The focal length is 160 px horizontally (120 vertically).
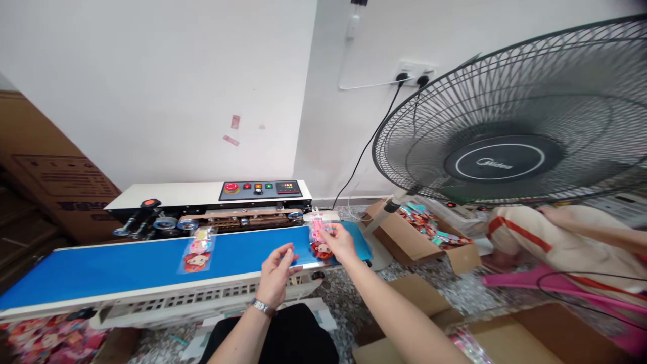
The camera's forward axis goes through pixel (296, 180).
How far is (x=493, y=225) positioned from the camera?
822 mm

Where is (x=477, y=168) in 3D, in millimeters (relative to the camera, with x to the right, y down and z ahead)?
(363, -32, 319)

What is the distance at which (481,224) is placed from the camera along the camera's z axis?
92.3 cm

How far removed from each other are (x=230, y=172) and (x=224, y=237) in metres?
0.290

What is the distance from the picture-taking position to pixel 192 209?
462mm

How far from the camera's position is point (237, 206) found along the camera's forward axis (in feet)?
1.562

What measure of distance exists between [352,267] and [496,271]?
118.7 cm

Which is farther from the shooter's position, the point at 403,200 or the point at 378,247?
the point at 378,247

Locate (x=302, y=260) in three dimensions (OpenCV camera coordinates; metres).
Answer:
(0.018, 0.309, 0.464)

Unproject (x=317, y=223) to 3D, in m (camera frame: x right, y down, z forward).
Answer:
(0.061, 0.166, 0.466)

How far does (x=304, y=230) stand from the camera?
492 mm

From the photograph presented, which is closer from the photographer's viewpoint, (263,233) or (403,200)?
(263,233)

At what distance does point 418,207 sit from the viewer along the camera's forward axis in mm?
911

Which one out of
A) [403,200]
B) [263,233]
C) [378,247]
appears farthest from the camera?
[378,247]

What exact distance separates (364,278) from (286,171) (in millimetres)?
468

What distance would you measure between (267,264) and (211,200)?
27.5 cm

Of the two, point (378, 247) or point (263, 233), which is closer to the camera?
point (263, 233)

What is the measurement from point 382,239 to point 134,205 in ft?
3.660

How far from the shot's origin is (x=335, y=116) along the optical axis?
0.680 metres

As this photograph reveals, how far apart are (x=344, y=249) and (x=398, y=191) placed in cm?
40.5

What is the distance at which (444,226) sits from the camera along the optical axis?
88.7 cm

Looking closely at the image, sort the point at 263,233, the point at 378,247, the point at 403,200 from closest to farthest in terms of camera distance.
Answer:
1. the point at 263,233
2. the point at 403,200
3. the point at 378,247

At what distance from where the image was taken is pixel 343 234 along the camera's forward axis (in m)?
0.402
